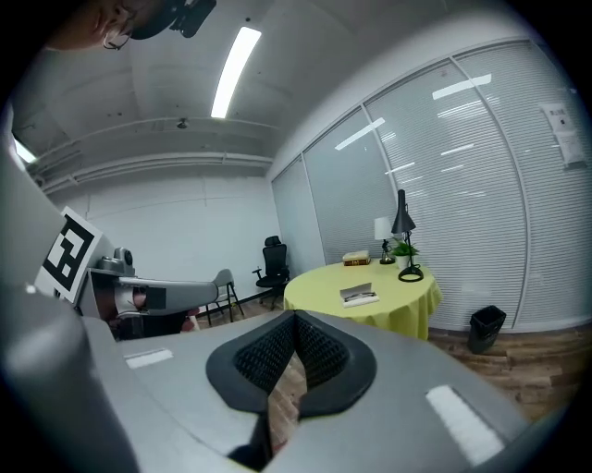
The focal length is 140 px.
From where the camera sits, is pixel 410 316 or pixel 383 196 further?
pixel 383 196

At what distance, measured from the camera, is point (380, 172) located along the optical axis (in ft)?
3.907

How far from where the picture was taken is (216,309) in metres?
2.139

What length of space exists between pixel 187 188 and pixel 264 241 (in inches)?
72.14

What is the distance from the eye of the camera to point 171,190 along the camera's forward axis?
200.5 cm

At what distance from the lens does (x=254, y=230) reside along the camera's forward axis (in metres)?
2.731

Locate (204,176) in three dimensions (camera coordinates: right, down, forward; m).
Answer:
(-1.820, -1.213, 2.359)

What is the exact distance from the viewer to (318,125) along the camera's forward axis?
163.6 centimetres

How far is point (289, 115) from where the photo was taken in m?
2.070

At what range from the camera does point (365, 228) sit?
143.1cm

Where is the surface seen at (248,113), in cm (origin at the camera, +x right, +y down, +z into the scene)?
(-96.0, -249.1, 215.6)

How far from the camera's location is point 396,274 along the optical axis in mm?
755

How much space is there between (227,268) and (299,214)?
162.1 centimetres

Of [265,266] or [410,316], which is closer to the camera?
[410,316]

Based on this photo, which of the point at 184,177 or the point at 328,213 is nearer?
the point at 328,213

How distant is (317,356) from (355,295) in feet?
2.056

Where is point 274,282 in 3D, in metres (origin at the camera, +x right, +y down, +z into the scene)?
(-0.371, 0.741, 2.250)

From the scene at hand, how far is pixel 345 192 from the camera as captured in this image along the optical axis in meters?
1.566

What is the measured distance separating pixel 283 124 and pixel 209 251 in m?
2.761

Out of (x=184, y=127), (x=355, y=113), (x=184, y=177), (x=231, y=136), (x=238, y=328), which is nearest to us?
(x=238, y=328)

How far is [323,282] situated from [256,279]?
1.996 m

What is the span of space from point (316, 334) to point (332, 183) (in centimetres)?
184.2

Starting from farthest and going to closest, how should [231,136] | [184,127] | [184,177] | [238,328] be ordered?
[231,136] → [184,177] → [184,127] → [238,328]
